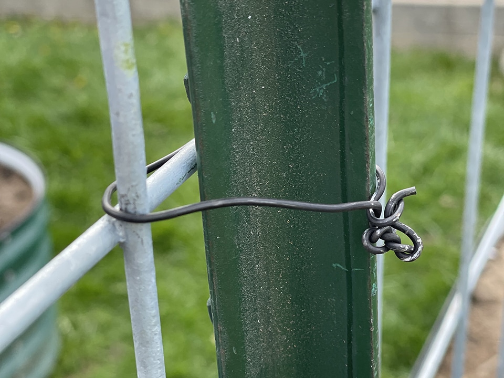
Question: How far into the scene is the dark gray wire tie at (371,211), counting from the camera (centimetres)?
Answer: approximately 19.3 cm

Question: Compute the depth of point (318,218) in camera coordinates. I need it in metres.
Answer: approximately 0.198 m

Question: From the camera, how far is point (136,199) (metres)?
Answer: approximately 0.173 m

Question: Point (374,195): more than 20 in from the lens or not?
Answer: no

